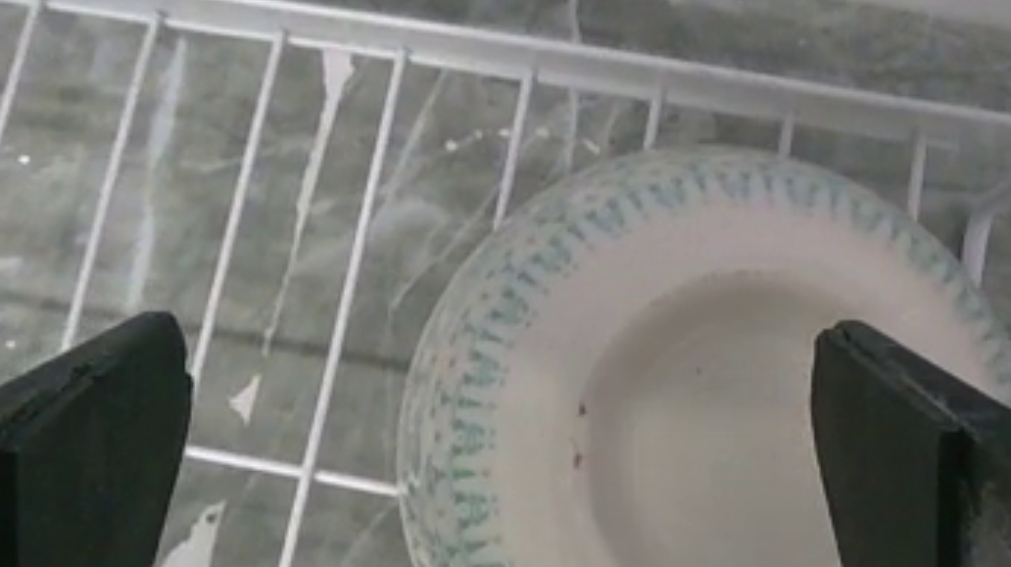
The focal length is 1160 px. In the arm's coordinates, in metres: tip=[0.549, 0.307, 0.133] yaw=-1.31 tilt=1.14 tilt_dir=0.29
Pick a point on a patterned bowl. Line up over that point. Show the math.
Patterned bowl: at (615, 506)
Where the gripper would land: (528, 352)
Gap right in the picture ≈ 0.013 m
Gap up in the picture ≈ -0.021 m
Picture right, in the arm's axes = (cos(yaw), sin(yaw)) = (cos(-1.31), sin(-1.31)) = (0.258, -0.966)
Picture up, in the arm's axes = (-sin(yaw), cos(yaw)) = (0.966, 0.258)
Move = gap right × picture right + gap up × picture up = 0.013 × (0.258, -0.966) + (-0.021) × (0.966, 0.258) = (-0.017, -0.018) m
Goal = tip + move = (0.549, 0.307) + (-0.017, -0.018) = (0.532, 0.289) m
Length of the move = √((-0.017)² + (-0.018)²) = 0.025 m
Lined up before the move (within 0.02 m)? 0.025 ≥ 0.02, so no
